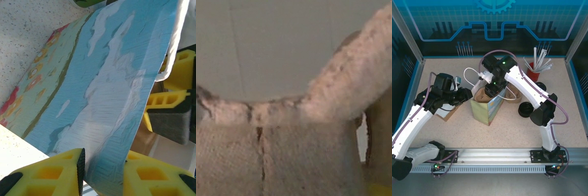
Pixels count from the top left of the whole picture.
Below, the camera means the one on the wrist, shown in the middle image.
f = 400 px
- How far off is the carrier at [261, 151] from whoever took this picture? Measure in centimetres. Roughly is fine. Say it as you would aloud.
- Seven centimetres
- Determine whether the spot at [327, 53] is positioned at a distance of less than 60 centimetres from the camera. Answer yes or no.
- Yes
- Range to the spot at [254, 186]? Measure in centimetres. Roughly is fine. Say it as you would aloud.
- Seven centimetres
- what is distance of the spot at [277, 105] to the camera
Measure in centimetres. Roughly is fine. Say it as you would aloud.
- Seven centimetres
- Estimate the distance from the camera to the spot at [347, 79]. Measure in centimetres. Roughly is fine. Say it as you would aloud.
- Seven centimetres
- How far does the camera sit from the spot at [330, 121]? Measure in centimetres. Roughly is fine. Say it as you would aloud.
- Seven centimetres
